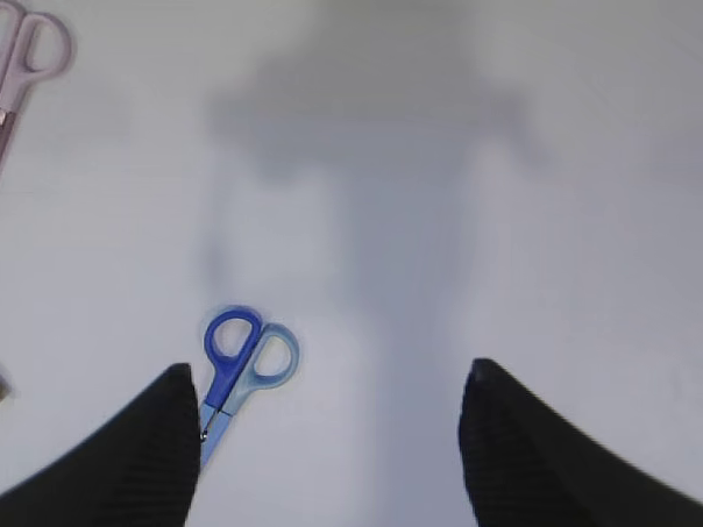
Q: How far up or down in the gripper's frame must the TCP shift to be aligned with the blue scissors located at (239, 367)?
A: down 112 mm
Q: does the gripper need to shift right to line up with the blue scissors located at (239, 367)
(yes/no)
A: no
